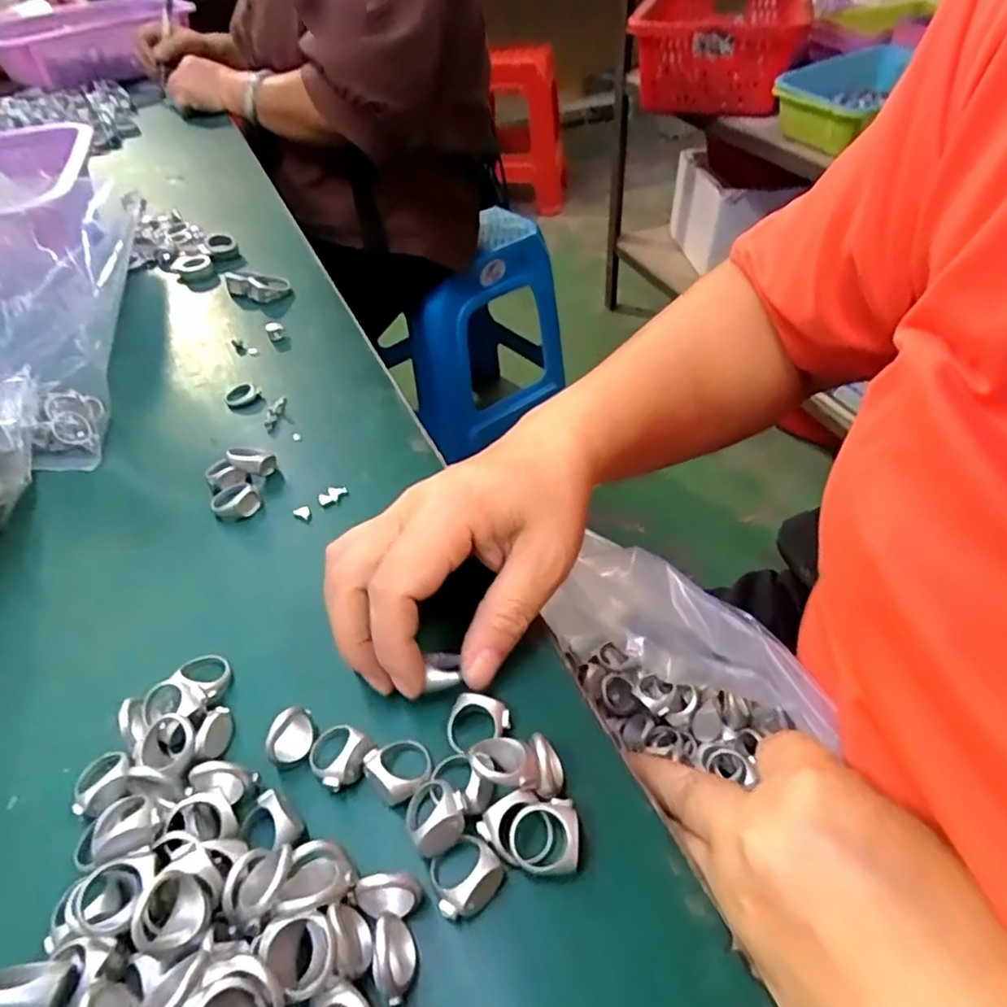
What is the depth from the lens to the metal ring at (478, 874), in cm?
20.2
